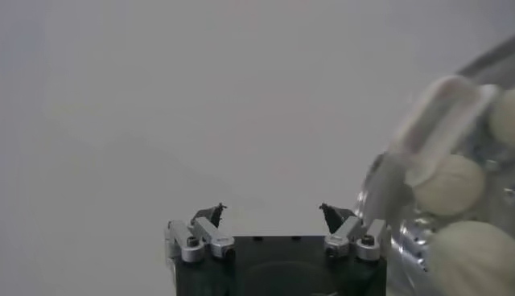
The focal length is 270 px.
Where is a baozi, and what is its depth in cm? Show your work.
Pixel: (451, 184)
Opposite edges: (428, 211), (477, 164)
Size in the image = √((477 - 428)² + (211 - 164)²) = 68 px
True size ≈ 7.6 cm
Depth = focal length · true size / size in the image = 270 · 7.6 / 68 = 30.2 cm
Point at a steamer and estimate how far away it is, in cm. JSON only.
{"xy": [378, 193], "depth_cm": 33.9}
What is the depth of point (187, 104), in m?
0.553
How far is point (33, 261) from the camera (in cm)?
54.4
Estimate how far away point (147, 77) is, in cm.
55.1
